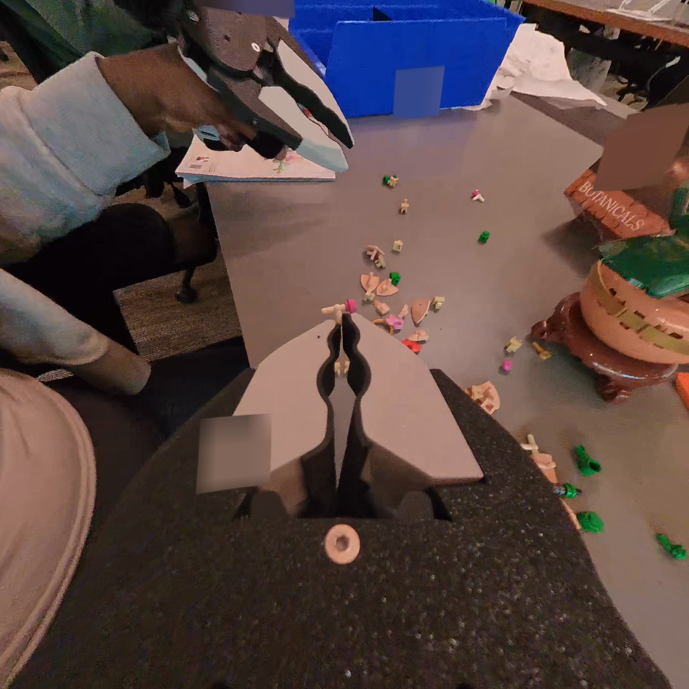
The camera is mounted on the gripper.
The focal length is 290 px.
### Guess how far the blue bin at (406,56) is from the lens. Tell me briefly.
That's 0.390 meters.

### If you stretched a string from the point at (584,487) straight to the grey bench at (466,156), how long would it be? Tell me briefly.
0.404 meters

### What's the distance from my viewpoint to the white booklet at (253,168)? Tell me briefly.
It's 0.340 meters away.

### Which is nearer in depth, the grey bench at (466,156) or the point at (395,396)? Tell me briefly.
The nearer one is the point at (395,396).

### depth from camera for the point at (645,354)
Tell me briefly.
The camera is 0.168 meters from the point at (645,354).

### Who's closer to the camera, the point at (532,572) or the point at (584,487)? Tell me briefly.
The point at (532,572) is in front.

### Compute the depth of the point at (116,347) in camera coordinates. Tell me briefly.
I'd say 0.273 meters.

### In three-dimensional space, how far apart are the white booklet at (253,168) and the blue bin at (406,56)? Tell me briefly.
Approximately 0.268 meters.

